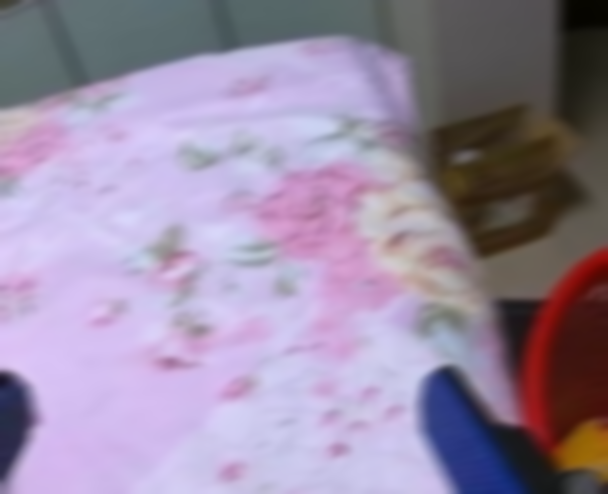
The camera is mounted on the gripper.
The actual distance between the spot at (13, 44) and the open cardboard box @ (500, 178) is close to 110.6 centimeters.
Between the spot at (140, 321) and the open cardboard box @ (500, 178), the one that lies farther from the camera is the open cardboard box @ (500, 178).
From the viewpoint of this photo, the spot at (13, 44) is 102.3 centimeters away.
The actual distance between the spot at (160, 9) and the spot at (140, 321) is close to 100.5 centimeters.
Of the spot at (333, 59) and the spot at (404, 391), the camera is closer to the spot at (404, 391).
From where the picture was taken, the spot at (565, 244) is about 113.8 centimeters away.
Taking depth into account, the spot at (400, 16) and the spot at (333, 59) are 75.3 centimeters apart.
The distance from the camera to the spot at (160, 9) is 107.0 centimeters.
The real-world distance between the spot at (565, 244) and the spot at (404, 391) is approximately 109.3 centimeters.
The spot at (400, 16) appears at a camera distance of 110.4 centimeters.
